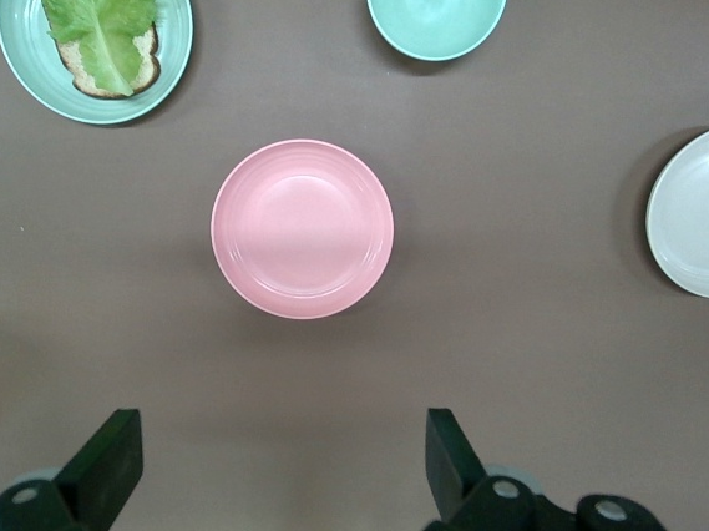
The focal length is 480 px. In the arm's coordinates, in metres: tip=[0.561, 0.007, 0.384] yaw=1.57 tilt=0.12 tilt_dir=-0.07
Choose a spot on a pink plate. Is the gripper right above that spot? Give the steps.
Pink plate: pixel (302, 213)
Where the gripper would land: (309, 221)
Error right in the image: about -0.008 m
Error up in the image: about 0.009 m
Image right, in the arm's axes = (cos(yaw), sin(yaw)) = (cos(1.57), sin(1.57)) = (0.001, 1.000)
Image up, in the arm's axes = (-sin(yaw), cos(yaw)) = (-1.000, 0.001)
Move = error right * image right + error up * image up = -0.008 * (0.001, 1.000) + 0.009 * (-1.000, 0.001) = (-0.009, -0.008) m
Goal = tip + move = (0.561, 0.007) + (-0.009, -0.008) = (0.552, -0.001) m
Length of the move = sqrt((-0.009)^2 + (-0.008)^2) = 0.012 m
Lined up (within 0.02 m)? 0.012 < 0.02, so yes
